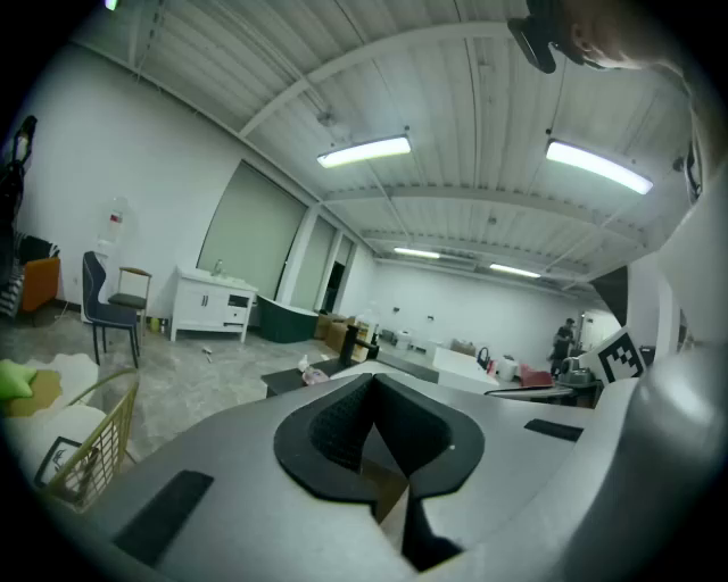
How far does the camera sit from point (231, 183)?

75.6 inches, roughly.

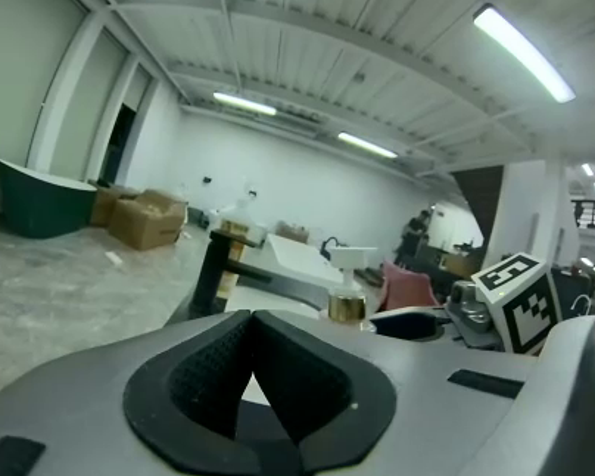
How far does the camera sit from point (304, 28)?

63.4 inches, roughly.

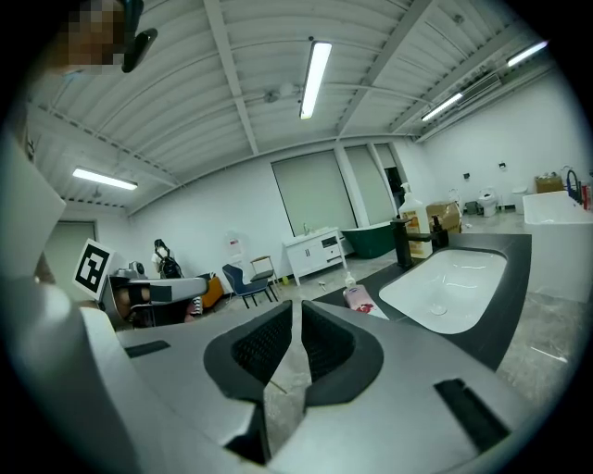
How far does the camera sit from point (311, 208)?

121.1 inches, roughly.

